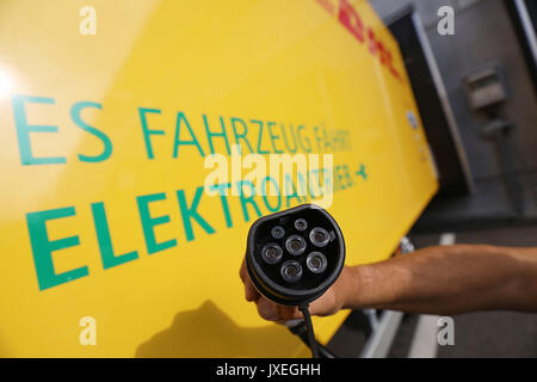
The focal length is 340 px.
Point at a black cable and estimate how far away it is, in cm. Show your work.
Position in the image: (309, 331)
Edge pixels: (303, 305), (316, 357)
Size in the image = sqrt((316 - 303)**2 + (357 - 305)**2) = 54 px
Real size ~ 3.8 cm
Depth = focal length * real size / size in the image = 340 * 3.8 / 54 = 23.9 cm
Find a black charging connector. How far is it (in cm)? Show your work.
Position in the image: (295, 258)
Edge pixels: (295, 208), (314, 356)
Size in the image = sqrt((314 - 295)**2 + (356 - 208)**2) = 149 px
Real size ~ 9.7 cm
Depth = focal length * real size / size in the image = 340 * 9.7 / 149 = 22.1 cm
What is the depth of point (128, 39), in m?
0.28
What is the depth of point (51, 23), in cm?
24.2
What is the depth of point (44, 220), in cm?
21.1
